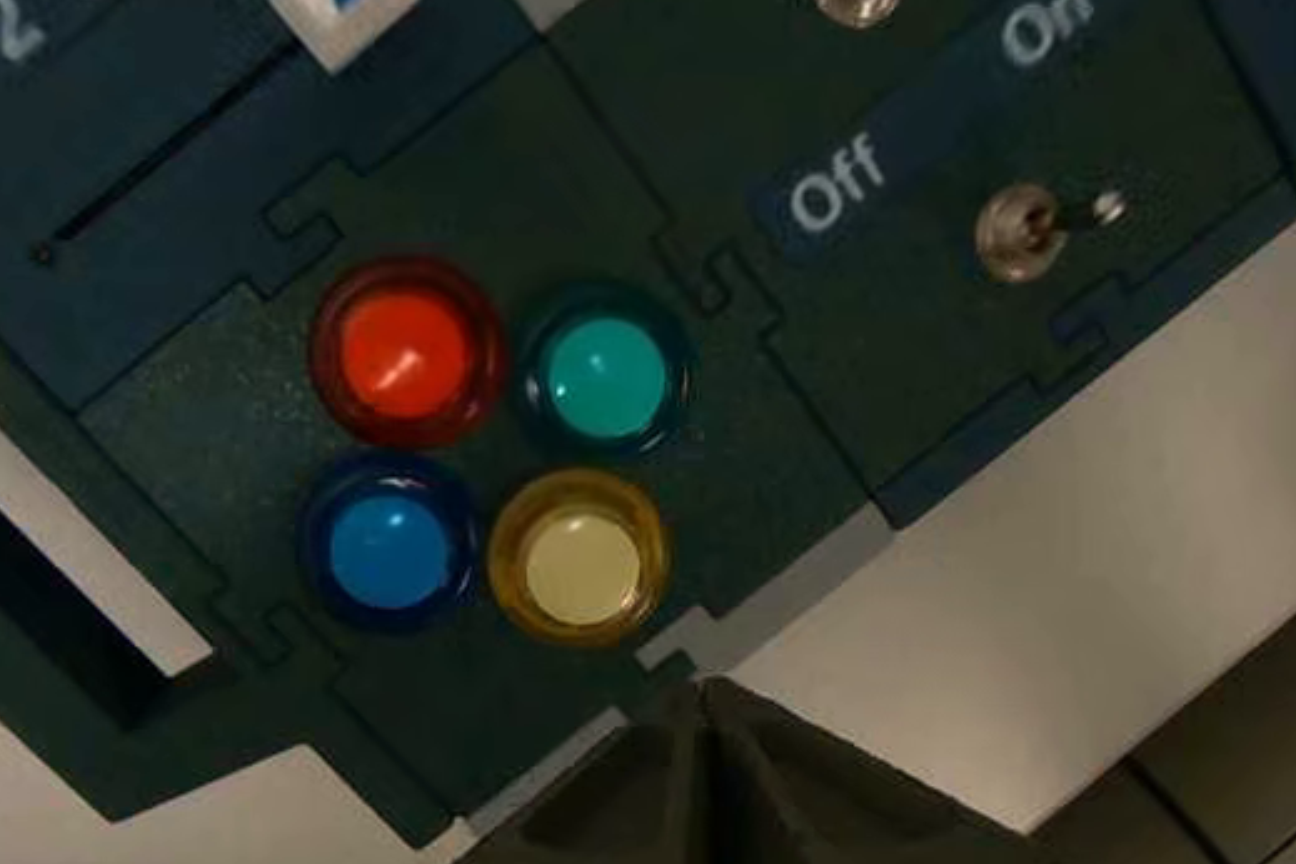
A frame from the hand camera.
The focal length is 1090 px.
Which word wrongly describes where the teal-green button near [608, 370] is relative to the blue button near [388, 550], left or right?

Left

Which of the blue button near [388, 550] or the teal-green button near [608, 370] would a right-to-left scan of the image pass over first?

The teal-green button

